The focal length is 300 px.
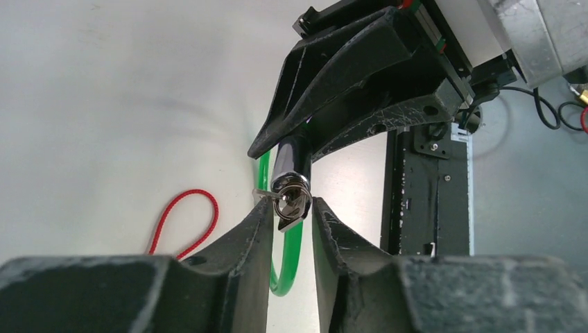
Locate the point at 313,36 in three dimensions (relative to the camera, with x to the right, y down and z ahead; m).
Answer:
(0.011, -0.083, 0.189)

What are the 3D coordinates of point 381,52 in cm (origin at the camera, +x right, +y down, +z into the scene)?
(4.0, -5.4, 13.8)

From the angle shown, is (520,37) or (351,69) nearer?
(520,37)

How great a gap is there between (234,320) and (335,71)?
0.423 feet

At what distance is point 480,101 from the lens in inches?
15.60

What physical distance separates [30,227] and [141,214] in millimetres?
111

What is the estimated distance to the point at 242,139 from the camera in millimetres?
406

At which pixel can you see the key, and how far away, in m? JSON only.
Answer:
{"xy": [292, 207], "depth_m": 0.145}

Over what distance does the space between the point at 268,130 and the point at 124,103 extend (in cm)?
27.6

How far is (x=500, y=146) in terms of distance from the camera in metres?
0.516

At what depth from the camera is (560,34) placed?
3.54 inches

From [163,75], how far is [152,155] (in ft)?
0.366

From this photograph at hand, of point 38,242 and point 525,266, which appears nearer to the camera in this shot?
point 525,266

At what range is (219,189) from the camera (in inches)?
15.08

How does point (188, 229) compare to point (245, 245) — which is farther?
point (188, 229)

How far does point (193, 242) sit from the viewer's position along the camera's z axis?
0.361 metres

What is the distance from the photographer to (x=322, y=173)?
424mm

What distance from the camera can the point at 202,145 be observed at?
0.390 meters
